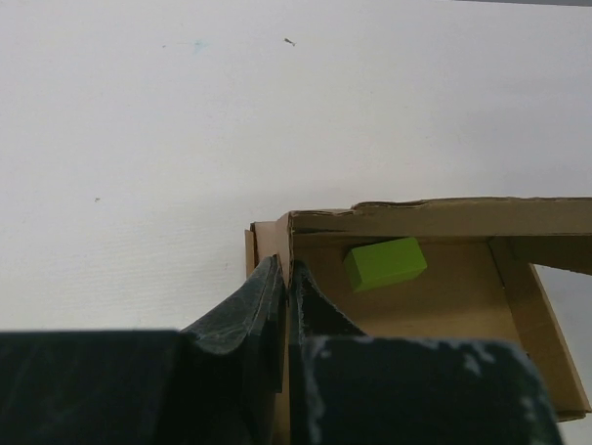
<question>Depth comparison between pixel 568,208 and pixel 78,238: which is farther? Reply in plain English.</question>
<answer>Pixel 78,238 is further away.</answer>
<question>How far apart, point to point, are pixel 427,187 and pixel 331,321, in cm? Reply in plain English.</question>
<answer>About 26.6 cm, straight-line.</answer>
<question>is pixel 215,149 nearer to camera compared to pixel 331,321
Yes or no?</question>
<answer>No</answer>
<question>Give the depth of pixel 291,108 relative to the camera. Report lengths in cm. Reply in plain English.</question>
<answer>33.4 cm or so.</answer>
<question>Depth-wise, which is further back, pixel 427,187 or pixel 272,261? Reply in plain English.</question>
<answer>That would be pixel 427,187.</answer>
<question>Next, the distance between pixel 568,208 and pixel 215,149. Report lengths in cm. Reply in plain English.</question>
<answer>Approximately 23.9 cm.</answer>
